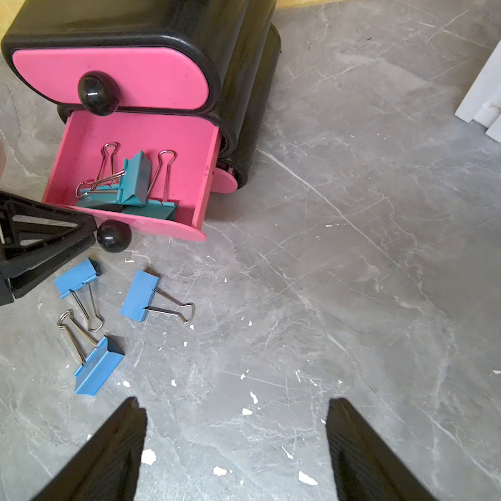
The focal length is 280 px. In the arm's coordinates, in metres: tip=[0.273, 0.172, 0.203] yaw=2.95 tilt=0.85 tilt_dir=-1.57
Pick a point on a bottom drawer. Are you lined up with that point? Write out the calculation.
Bottom drawer: pixel (145, 132)
Where the gripper would land, going straight down: (275, 382)
Gap right in the picture ≈ -0.123 m
Gap up in the picture ≈ 0.234 m
Picture right, in the arm's axes = (cos(yaw), sin(yaw)) = (cos(2.95), sin(2.95)) = (-0.982, 0.190)
Picture up, in the arm's axes = (-sin(yaw), cos(yaw)) = (-0.190, -0.982)
Move = gap right * picture right + gap up * picture up = -0.123 * (-0.982, 0.190) + 0.234 * (-0.190, -0.982) = (0.076, -0.253) m
Target = tip + move = (0.273, 0.172) + (0.076, -0.253) = (0.349, -0.081) m
Distance to move = sqrt(0.076^2 + (-0.253)^2) = 0.264 m
Lined up (within 0.02 m)? 0.264 >= 0.02, so no
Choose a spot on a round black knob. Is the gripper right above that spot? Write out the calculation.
Round black knob: pixel (98, 89)
Where the gripper would land, going straight down: (275, 382)
Gap right in the picture ≈ -0.117 m
Gap up in the picture ≈ 0.202 m
Picture right, in the arm's axes = (cos(yaw), sin(yaw)) = (cos(2.95), sin(2.95)) = (-0.982, 0.190)
Picture up, in the arm's axes = (-sin(yaw), cos(yaw)) = (-0.190, -0.982)
Move = gap right * picture right + gap up * picture up = -0.117 * (-0.982, 0.190) + 0.202 * (-0.190, -0.982) = (0.077, -0.221) m
Target = tip + move = (0.273, 0.172) + (0.077, -0.221) = (0.350, -0.049) m
Distance to move = sqrt(0.077^2 + (-0.221)^2) = 0.234 m
Lined up (within 0.02 m)? 0.234 >= 0.02, so no
